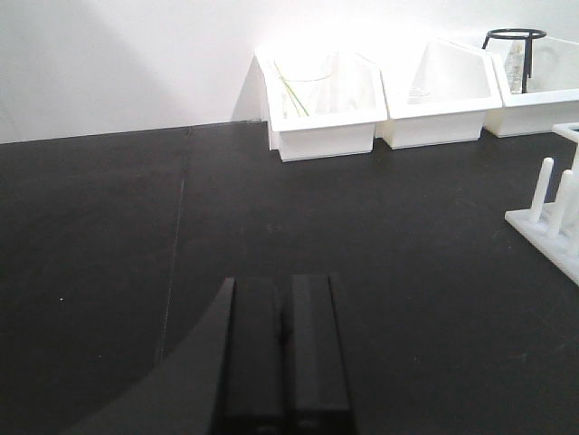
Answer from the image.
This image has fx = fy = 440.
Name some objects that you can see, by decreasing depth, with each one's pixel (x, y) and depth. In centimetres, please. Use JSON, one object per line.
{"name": "white plastic bin", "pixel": [315, 103], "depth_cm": 79.5}
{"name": "white plastic bin", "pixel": [438, 91], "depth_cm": 74.6}
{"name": "black wire ring stand", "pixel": [526, 34], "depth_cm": 72.5}
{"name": "clear plastic bottle", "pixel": [514, 62], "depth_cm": 68.8}
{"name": "white plastic bin", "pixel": [552, 97], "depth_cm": 61.3}
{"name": "white peg rack", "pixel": [553, 227], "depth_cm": 40.7}

